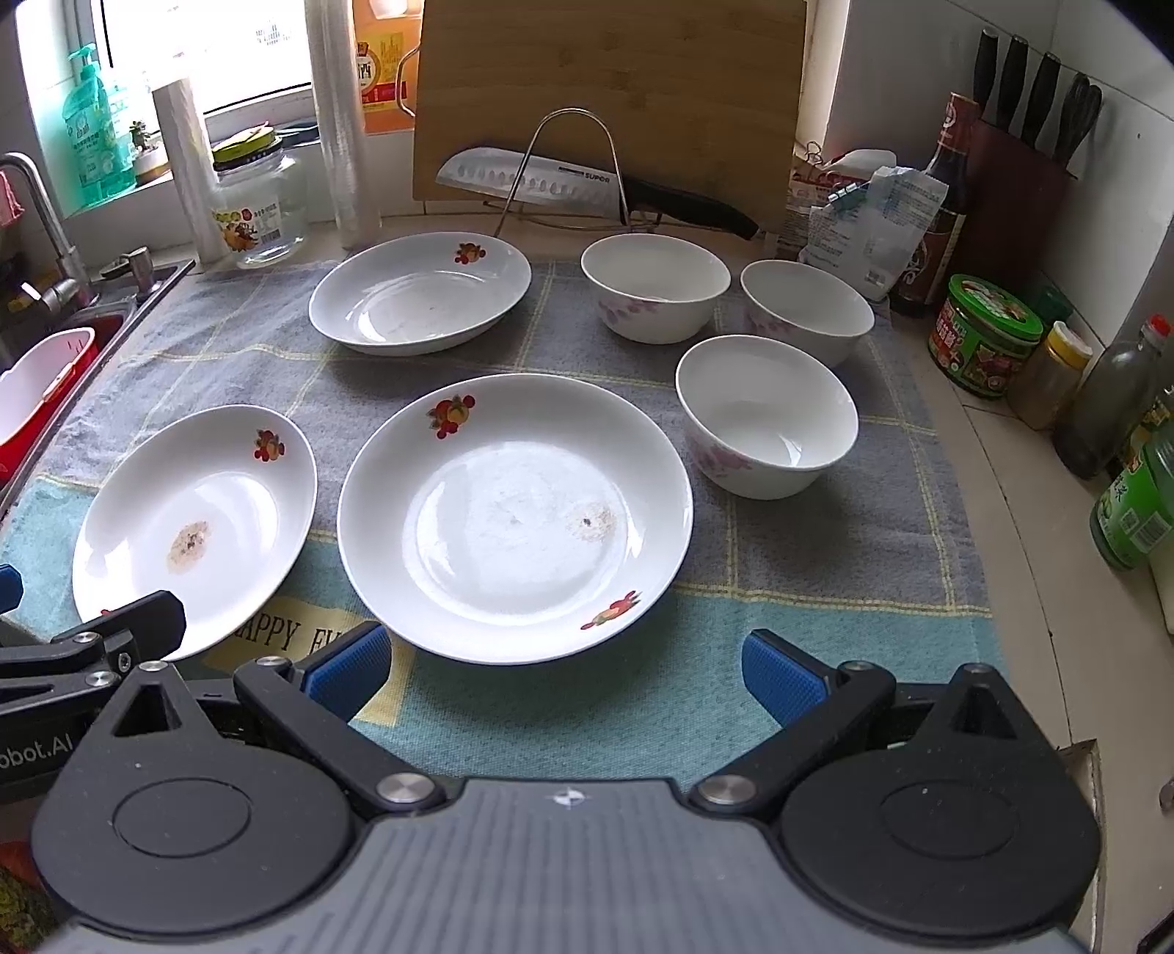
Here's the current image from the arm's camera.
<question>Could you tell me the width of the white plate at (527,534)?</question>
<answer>About 18.1 centimeters across.</answer>
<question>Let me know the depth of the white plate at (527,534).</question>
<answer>Roughly 29.4 centimeters from the viewpoint.</answer>
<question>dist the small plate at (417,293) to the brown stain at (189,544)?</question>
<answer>~28.1 centimeters</answer>
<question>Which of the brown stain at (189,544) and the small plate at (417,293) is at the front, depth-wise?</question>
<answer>Should be the brown stain.</answer>
